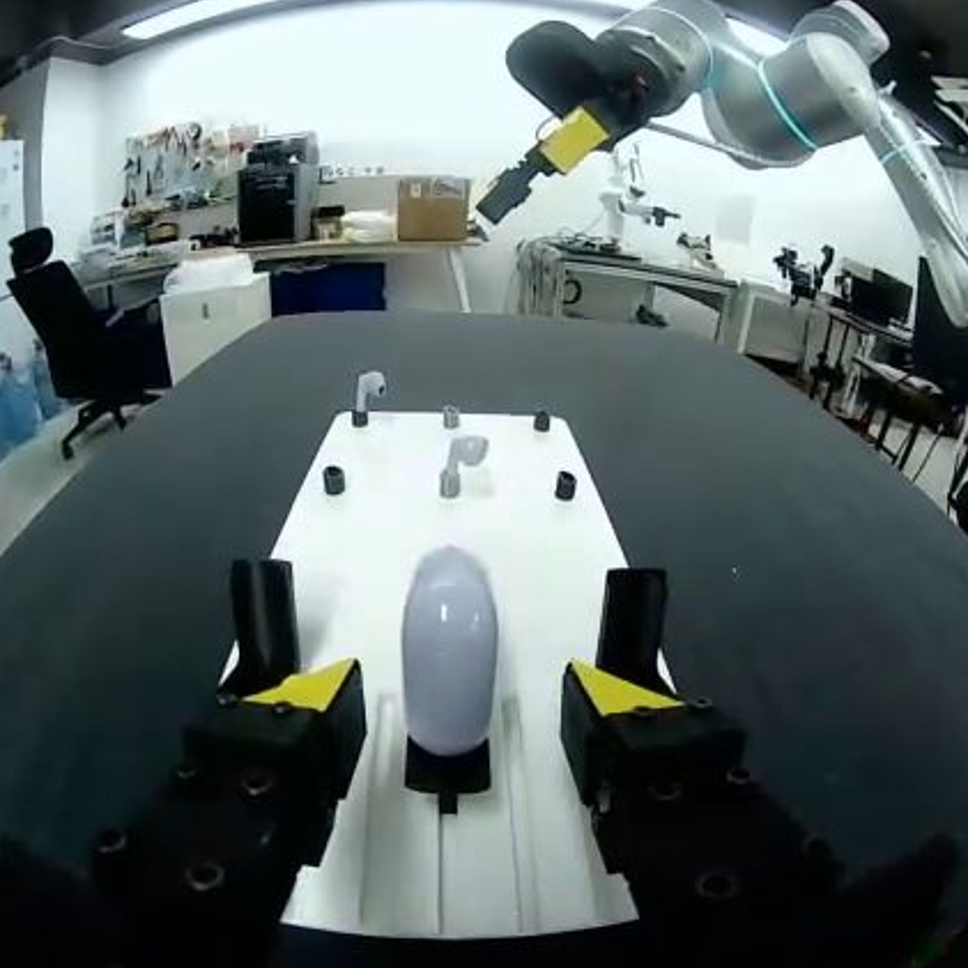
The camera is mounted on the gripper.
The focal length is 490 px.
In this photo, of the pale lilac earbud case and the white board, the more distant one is the white board.
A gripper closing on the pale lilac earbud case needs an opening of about 0.9 inches.
